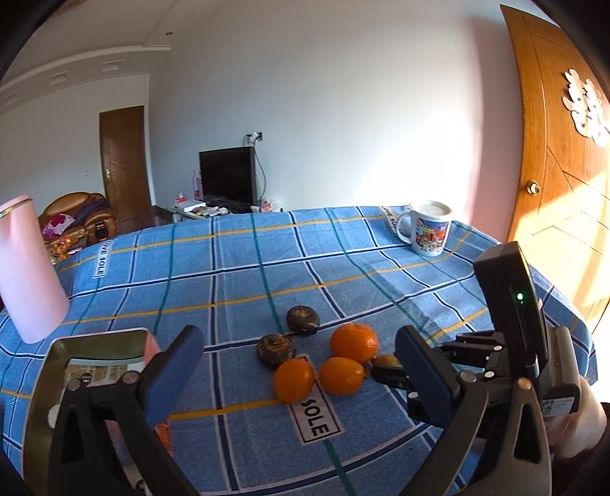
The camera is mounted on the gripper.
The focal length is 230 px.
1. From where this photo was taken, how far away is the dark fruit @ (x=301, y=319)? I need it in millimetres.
248 mm
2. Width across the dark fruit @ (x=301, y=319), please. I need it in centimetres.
3.7 cm
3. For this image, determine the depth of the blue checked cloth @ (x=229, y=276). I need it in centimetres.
35.8 cm
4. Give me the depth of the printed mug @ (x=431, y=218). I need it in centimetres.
38.3 cm
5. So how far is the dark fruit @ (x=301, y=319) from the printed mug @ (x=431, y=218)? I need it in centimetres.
31.6 cm
